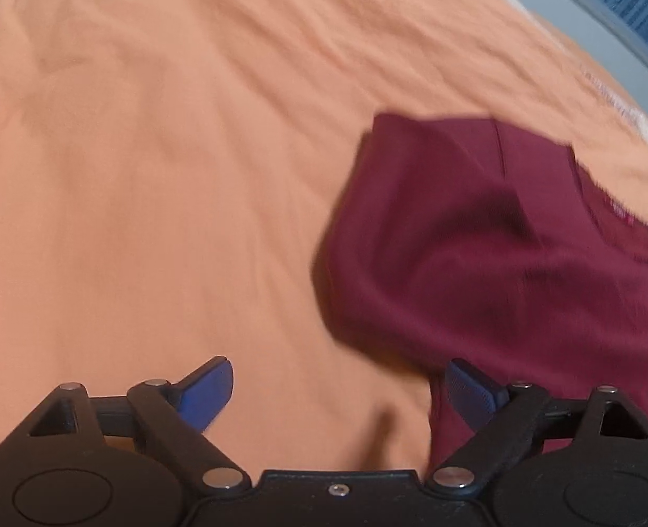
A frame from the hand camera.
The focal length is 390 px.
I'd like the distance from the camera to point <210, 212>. 19.4 cm
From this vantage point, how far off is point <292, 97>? 25.9 cm
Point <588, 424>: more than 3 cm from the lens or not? yes
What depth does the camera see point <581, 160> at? 34.7 cm
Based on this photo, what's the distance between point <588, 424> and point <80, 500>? 10.3 cm
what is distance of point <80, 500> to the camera 4.7 cm
